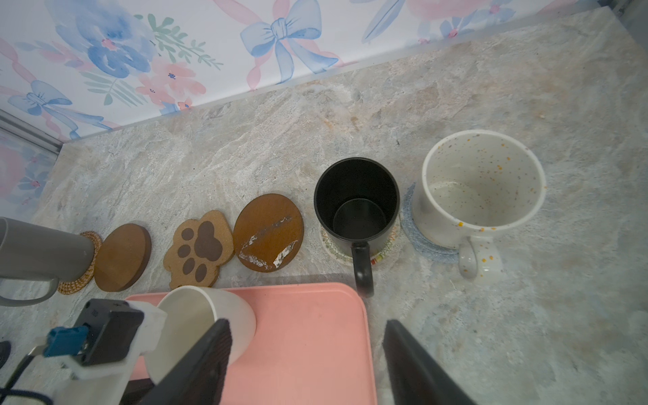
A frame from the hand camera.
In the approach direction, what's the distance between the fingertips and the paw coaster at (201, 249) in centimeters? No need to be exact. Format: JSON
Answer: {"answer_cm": 24}
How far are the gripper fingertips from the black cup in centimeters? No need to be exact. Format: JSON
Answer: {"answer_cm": 24}
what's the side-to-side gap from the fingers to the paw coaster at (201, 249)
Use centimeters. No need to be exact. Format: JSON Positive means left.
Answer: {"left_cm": 18}
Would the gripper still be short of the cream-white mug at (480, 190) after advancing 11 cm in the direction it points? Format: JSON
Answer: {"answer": true}
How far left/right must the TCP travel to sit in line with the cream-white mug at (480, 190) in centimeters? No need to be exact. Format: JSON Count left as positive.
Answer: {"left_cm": -20}
